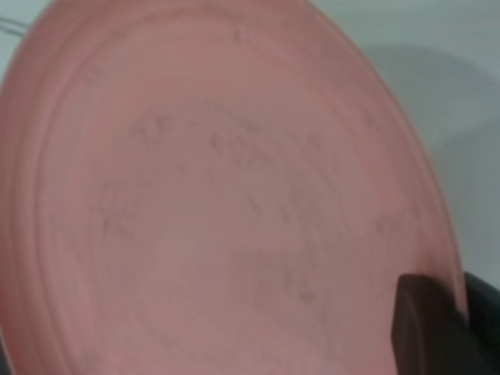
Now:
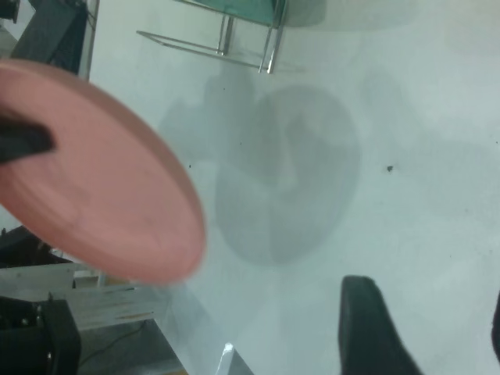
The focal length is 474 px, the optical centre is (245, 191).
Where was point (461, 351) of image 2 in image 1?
out of view
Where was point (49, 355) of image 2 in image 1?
out of view
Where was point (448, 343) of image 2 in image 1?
out of view
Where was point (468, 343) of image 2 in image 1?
out of view
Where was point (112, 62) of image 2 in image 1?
out of view
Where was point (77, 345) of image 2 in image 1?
out of view
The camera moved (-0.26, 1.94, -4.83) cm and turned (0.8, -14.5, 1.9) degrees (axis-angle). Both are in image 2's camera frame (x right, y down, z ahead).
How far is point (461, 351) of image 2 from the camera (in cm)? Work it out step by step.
In image 1: out of view, so can't triangulate
Depth by eye ≈ 28.4 cm
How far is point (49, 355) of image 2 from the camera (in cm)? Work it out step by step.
In image 1: out of view, so can't triangulate
Depth by eye ≈ 58.0 cm
